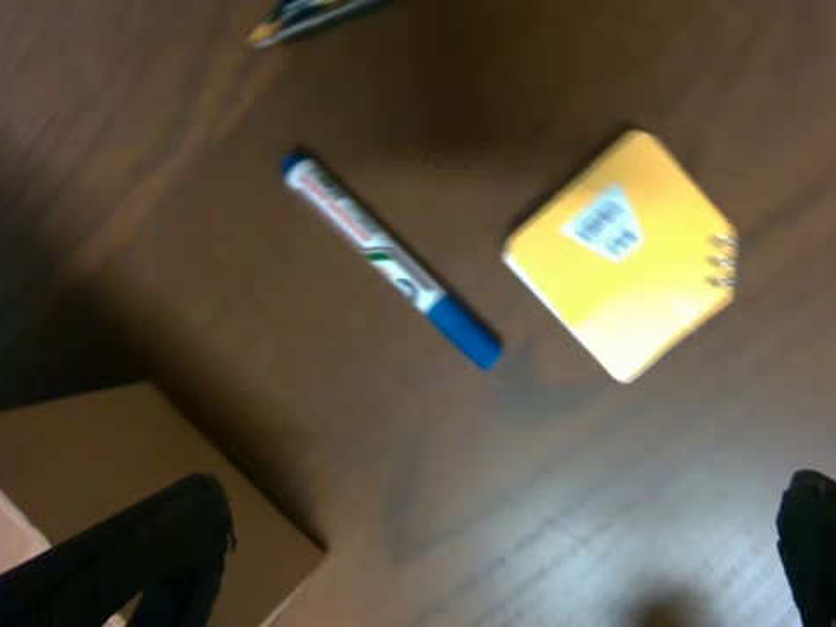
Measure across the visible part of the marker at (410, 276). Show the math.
Physical size: about 13.7 cm
Edges: (286, 158), (496, 359)
Apparent size = sqrt((496 - 286)^2 + (359 - 158)^2) = 291 px
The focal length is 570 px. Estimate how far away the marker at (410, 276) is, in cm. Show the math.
Depth = focal length * physical size / apparent size = 570 * 13.7 / 291 = 26.8 cm
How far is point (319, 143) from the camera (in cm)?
27.7
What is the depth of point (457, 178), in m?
0.268
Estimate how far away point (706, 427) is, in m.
0.258
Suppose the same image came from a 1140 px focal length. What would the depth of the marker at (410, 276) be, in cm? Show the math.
Depth = focal length * physical size / apparent size = 1140 * 13.7 / 291 = 53.7 cm
